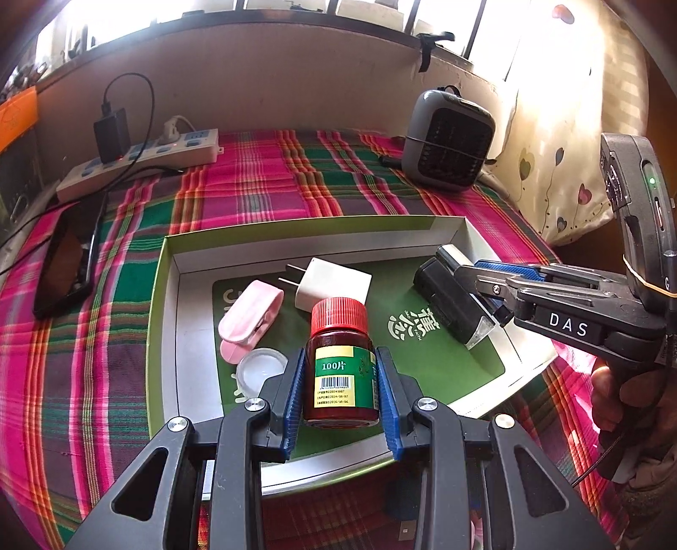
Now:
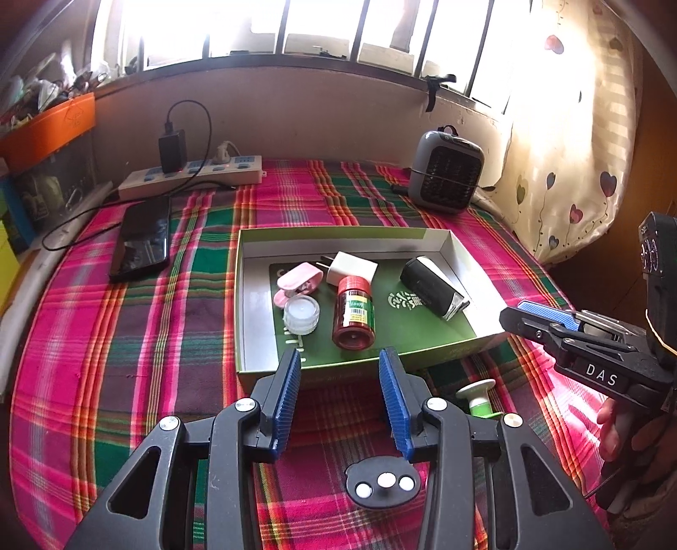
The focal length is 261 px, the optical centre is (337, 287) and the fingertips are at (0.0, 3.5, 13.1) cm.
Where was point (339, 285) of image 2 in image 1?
[312, 315]
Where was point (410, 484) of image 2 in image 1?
out of view
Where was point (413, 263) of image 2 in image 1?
[428, 266]
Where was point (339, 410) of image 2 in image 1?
[326, 509]
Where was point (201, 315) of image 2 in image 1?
[126, 370]
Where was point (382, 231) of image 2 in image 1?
[374, 221]
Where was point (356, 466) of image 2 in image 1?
out of view
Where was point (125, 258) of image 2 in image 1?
[52, 283]
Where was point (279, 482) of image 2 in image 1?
out of view
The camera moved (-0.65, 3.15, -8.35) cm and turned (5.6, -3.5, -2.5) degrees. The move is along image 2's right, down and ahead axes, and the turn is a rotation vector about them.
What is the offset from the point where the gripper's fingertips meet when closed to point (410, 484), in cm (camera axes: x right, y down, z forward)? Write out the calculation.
Match in image 1: out of view, so can't triangulate
Estimated depth ≈ 11.8 cm
Right of the camera ≈ 4.3 cm
Down from the camera ≈ 11.7 cm
From the fingertips = (right, down, depth) − fingertips = (4.3, 11.7, 11.8) − (0.0, 3.5, 13.1) = (4.3, 8.2, -1.3) cm
Would the fingertips close on that exact spot? no
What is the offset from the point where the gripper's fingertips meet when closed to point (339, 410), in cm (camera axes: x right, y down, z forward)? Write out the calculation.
Match in image 1: (326, 509)
Lens distortion: too large to triangulate
Estimated depth ≈ 16.5 cm
Right of the camera ≈ 0.1 cm
Down from the camera ≈ 8.4 cm
From the fingertips = (right, down, depth) − fingertips = (0.1, 8.4, 16.5) − (0.0, 3.5, 13.1) = (0.1, 4.9, 3.4) cm
Would the fingertips close on that exact spot? no
